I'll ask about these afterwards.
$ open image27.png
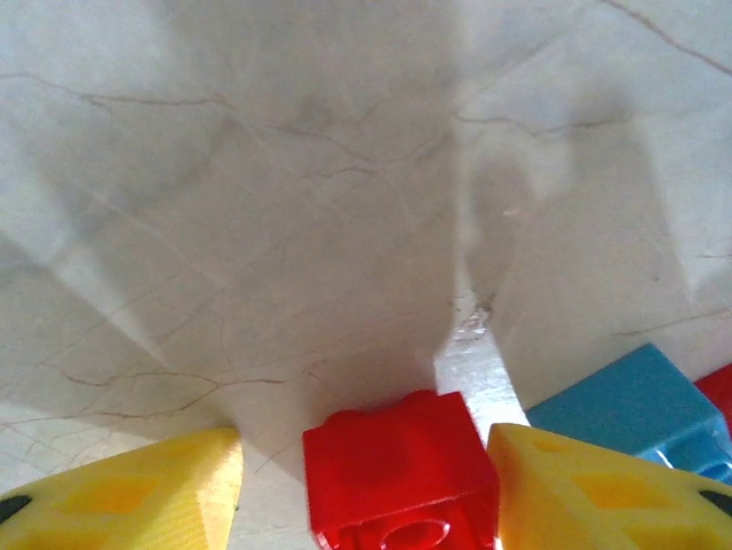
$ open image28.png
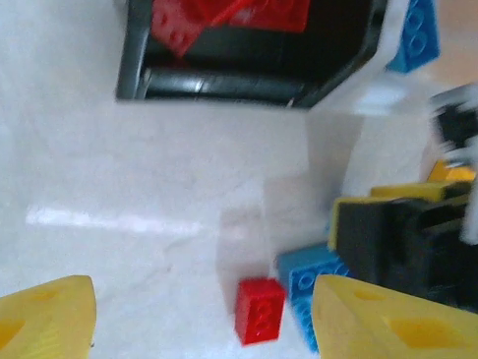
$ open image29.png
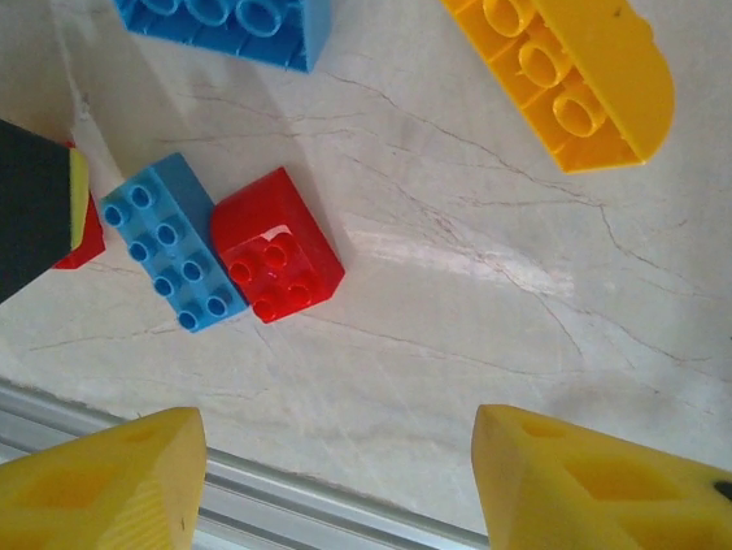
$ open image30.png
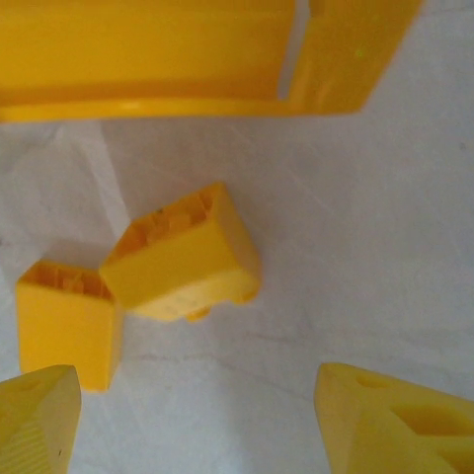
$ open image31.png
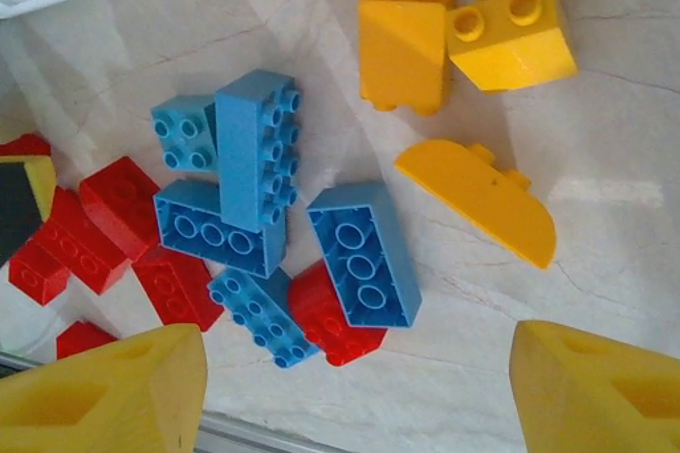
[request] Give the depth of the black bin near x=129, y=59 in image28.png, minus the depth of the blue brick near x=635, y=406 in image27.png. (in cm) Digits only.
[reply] 8.3
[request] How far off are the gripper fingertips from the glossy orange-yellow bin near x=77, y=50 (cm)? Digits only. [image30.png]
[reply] 7.5
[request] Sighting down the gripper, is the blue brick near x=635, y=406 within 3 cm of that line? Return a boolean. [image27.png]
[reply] False
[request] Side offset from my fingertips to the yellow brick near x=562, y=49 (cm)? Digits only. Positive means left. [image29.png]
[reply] -5.5
